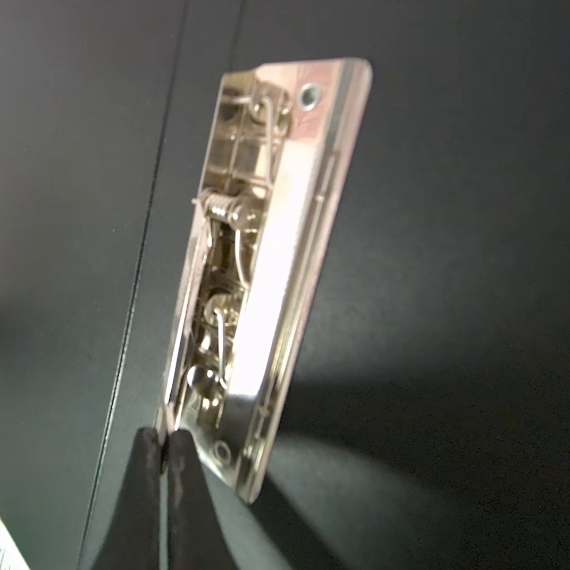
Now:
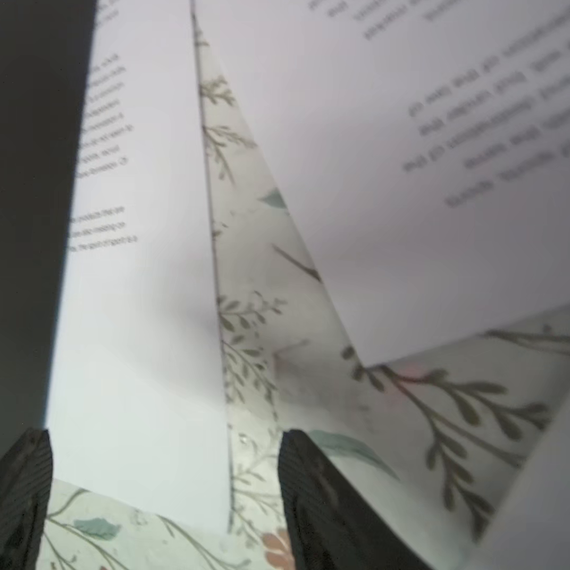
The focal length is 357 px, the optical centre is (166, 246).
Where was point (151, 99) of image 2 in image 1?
out of view
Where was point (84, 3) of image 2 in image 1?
out of view
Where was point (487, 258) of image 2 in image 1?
out of view
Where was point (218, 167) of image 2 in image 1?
out of view
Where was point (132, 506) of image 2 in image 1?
out of view
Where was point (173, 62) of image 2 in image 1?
out of view
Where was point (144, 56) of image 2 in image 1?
out of view
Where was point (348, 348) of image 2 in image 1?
out of view
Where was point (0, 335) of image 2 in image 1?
out of view
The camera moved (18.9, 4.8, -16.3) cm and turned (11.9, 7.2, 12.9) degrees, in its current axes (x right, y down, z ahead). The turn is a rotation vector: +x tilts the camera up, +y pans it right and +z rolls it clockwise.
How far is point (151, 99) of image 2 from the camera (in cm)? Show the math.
Match in image 1: out of view, so can't triangulate
Depth ≈ 14.7 cm
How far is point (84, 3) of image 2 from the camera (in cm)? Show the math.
Match in image 1: out of view, so can't triangulate
Depth ≈ 17.1 cm
